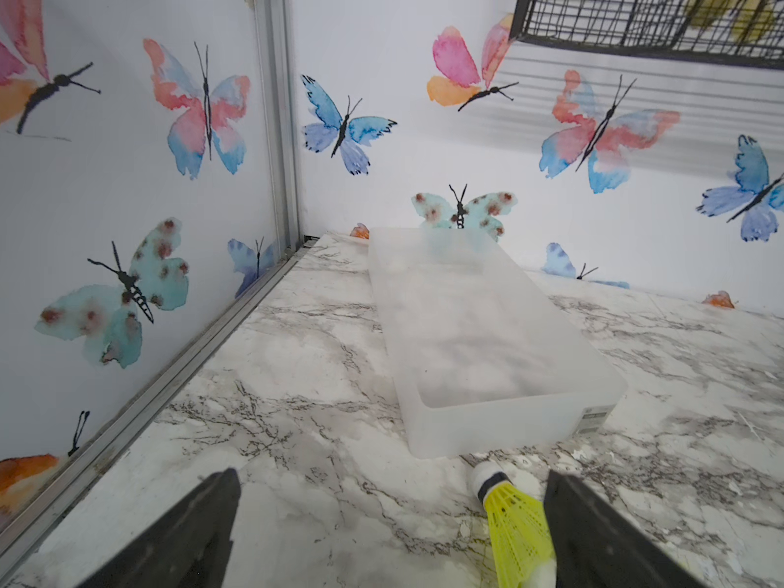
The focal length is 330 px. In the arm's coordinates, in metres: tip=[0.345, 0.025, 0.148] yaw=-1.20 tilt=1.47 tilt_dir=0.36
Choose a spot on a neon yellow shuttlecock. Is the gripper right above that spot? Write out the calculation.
Neon yellow shuttlecock: at (520, 537)
Going straight down, the gripper lands: below the picture
Gap right in the picture ≈ 0.085 m
Gap up in the picture ≈ 0.037 m
Picture right, in the arm's axes = (cos(yaw), sin(yaw)) = (cos(-1.20), sin(-1.20)) = (0.362, -0.932)
Picture up, in the arm's axes = (-sin(yaw), cos(yaw)) = (0.932, 0.362)
Move = gap right × picture right + gap up × picture up = 0.085 × (0.362, -0.932) + 0.037 × (0.932, 0.362) = (0.065, -0.066) m
New position = tip + move = (0.345, 0.025) + (0.065, -0.066) = (0.410, -0.041) m
Distance to move = √(0.065² + (-0.066)²) = 0.093 m
Lined up (within 0.02 m)? 0.093 ≥ 0.02, so no
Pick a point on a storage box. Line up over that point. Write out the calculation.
Storage box: at (501, 376)
Going straight down, the gripper lands: below the picture
Gap right in the picture ≈ 0.123 m
Gap up in the picture ≈ 0.183 m
Picture right, in the arm's axes = (cos(yaw), sin(yaw)) = (cos(-1.20), sin(-1.20)) = (0.362, -0.932)
Picture up, in the arm's axes = (-sin(yaw), cos(yaw)) = (0.932, 0.362)
Move = gap right × picture right + gap up × picture up = 0.123 × (0.362, -0.932) + 0.183 × (0.932, 0.362) = (0.215, -0.048) m
New position = tip + move = (0.345, 0.025) + (0.215, -0.048) = (0.560, -0.023) m
Distance to move = √(0.215² + (-0.048)²) = 0.220 m
Lined up before moving (within 0.02 m)? 0.220 ≥ 0.02, so no
